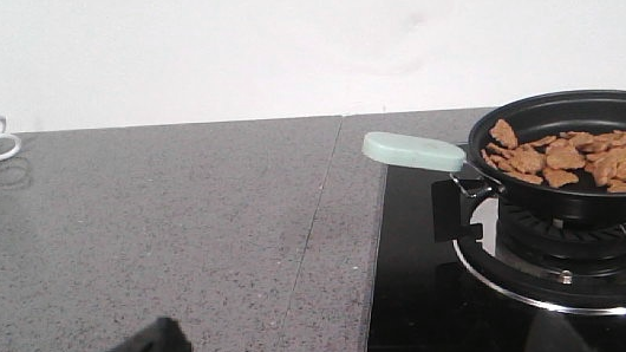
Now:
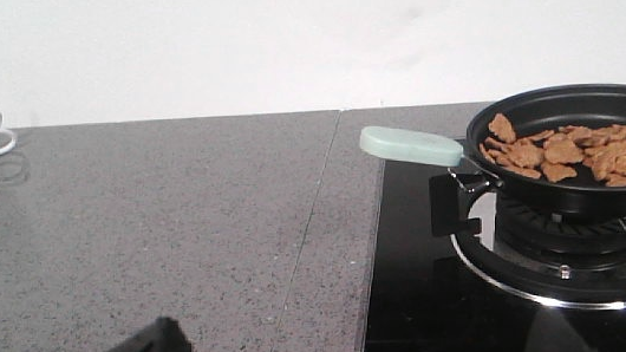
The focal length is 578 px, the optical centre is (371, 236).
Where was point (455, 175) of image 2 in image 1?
[457, 180]
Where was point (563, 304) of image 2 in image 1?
[565, 309]
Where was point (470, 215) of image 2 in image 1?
[472, 220]
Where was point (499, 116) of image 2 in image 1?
[500, 122]
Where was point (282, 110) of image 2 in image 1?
[285, 115]
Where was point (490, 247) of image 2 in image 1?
[492, 252]
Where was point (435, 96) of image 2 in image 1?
[437, 101]
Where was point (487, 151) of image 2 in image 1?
[489, 157]
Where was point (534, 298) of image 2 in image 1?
[536, 303]
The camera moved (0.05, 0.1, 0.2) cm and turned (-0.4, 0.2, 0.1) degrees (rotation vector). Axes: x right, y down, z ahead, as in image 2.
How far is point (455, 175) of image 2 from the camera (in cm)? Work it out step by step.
Same point in image 1: (457, 180)
Lens distortion: small
Corrected for the turn = (457, 180) rotated by (0.4, -0.2, -0.1) degrees = (455, 176)
Shift in y = 176 − 175 = 1 px, too small to triangulate
Depth ≈ 39.6 cm
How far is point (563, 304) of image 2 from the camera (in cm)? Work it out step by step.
Same point in image 1: (565, 309)
Lens distortion: small
Corrected for the turn = (565, 309) rotated by (0.4, -0.2, -0.1) degrees = (563, 304)
Shift in x = 563 − 563 = 0 px, too small to triangulate
Depth ≈ 36.7 cm
